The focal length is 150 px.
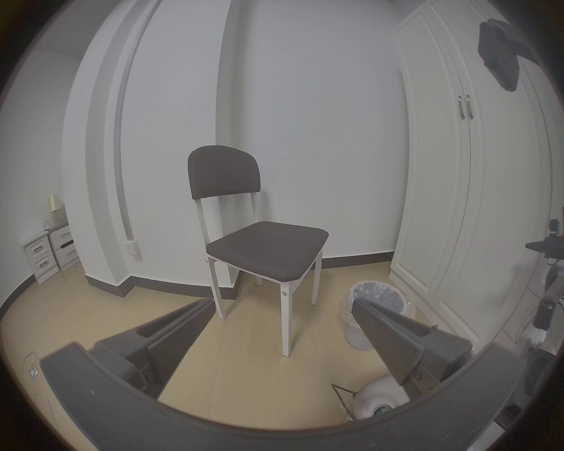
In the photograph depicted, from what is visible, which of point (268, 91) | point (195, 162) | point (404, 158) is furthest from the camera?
point (404, 158)

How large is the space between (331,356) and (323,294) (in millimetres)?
399

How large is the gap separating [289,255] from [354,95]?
107.6 centimetres

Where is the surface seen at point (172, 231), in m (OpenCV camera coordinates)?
(-0.573, 0.030, 0.683)

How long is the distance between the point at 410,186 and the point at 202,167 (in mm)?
1077

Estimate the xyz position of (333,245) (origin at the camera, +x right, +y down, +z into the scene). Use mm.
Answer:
(373, 141, 1071)

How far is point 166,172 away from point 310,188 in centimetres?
80.7

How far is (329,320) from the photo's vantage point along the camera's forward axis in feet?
2.21

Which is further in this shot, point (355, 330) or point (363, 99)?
point (363, 99)

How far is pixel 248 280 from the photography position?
1.00m

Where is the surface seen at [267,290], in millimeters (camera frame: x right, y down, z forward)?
(-94, 407, 906)

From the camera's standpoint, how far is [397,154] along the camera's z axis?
872mm

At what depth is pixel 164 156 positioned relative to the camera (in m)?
0.57

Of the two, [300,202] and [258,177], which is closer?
[258,177]

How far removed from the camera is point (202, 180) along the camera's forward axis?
1.571ft

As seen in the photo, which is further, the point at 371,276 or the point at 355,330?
the point at 371,276

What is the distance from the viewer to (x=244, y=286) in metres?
0.94

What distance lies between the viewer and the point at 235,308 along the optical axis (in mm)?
757

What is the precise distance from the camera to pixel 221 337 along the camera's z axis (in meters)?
0.57

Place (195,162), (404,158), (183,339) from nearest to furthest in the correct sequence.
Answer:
1. (183,339)
2. (195,162)
3. (404,158)

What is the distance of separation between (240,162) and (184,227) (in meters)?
0.42

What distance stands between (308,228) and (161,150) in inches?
31.32

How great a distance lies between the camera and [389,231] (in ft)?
3.49
